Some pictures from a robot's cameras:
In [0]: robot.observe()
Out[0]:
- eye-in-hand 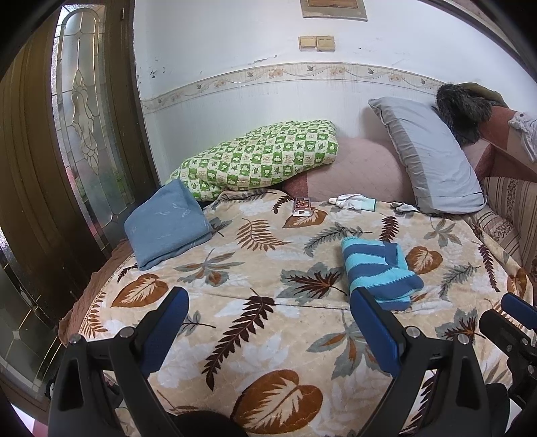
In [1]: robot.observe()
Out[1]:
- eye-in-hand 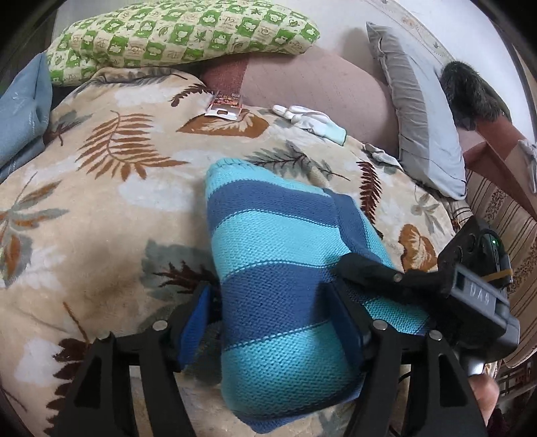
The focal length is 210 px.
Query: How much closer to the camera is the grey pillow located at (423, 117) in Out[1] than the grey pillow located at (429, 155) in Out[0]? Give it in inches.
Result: 8.1 in
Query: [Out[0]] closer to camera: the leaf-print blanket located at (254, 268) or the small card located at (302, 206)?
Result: The leaf-print blanket
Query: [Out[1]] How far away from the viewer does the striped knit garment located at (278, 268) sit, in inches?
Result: 3.9 in
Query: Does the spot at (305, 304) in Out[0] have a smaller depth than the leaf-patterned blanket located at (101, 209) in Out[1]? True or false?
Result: False
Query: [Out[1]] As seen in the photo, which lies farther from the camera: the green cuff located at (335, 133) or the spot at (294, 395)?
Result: The green cuff located at (335, 133)
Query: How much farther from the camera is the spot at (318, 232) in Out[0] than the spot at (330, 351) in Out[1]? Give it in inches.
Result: 20.8 in
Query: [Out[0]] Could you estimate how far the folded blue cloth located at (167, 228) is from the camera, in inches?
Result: 22.6 in
